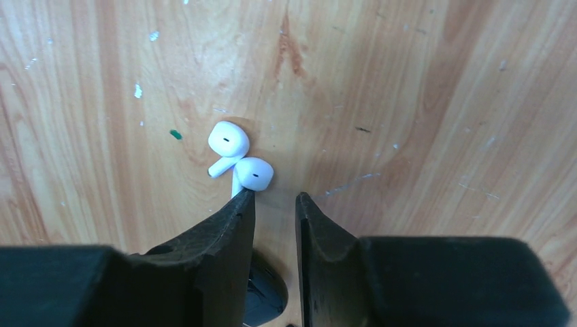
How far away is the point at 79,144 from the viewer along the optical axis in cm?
14.8

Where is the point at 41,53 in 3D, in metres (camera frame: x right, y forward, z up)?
(-0.108, 0.128, 0.048)

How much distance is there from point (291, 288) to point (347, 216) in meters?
0.066

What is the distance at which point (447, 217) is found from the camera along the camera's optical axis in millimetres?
149

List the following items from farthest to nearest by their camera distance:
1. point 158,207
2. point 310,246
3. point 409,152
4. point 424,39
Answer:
point 158,207 > point 409,152 > point 424,39 > point 310,246

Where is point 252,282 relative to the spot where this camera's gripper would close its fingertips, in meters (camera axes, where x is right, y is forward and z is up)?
(-0.012, 0.009, -0.047)

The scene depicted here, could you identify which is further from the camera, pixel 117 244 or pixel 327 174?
pixel 117 244

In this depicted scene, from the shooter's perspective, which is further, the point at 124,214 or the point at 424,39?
the point at 124,214

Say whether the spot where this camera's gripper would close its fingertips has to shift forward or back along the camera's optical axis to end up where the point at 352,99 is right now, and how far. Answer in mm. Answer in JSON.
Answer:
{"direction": "back", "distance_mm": 24}

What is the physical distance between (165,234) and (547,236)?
20.8 centimetres

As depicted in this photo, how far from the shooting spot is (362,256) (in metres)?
0.036

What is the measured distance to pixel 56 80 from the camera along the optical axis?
13.3 centimetres

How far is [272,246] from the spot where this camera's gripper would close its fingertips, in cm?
3.7

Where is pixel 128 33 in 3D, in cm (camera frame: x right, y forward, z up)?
(-6.6, 12.1, 5.3)

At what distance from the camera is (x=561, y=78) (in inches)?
4.49

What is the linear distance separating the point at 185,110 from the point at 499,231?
6.66 inches

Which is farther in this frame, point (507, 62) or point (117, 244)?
point (117, 244)

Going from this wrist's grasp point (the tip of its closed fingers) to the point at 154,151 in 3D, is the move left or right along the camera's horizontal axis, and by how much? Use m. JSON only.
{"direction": "left", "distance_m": 0.060}

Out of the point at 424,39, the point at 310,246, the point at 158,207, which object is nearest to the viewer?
the point at 310,246

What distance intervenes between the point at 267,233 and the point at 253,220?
0.055ft

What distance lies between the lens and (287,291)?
6.84 inches

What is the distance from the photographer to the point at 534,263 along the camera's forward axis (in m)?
0.033

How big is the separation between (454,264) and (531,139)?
0.131 meters

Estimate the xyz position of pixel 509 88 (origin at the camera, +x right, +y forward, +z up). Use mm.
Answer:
(91, 117, 30)

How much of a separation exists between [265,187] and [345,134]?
0.157ft

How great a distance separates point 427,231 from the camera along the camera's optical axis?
155 millimetres

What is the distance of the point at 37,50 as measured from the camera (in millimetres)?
128
